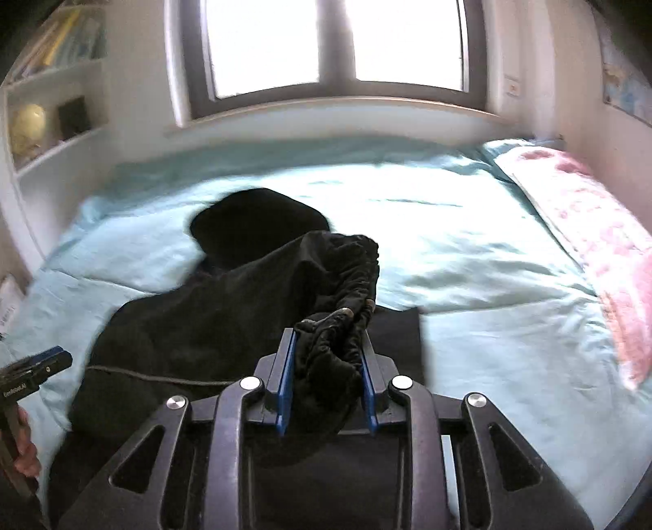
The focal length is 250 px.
<question>Which one is more in the foreground, point [306, 217] or point [255, 85]?</question>
<answer>point [306, 217]</answer>
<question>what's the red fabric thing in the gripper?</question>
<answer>it's black, not red</answer>
<question>For this photo, is the bed cover located at [468, 228] or point [203, 99] closer to the camera?</question>
<answer>bed cover located at [468, 228]</answer>
<question>Say whether point [435, 357] is located less than 40 cm from the camera that shot this.</question>
<answer>yes</answer>
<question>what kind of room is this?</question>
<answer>looks like a bedroom</answer>
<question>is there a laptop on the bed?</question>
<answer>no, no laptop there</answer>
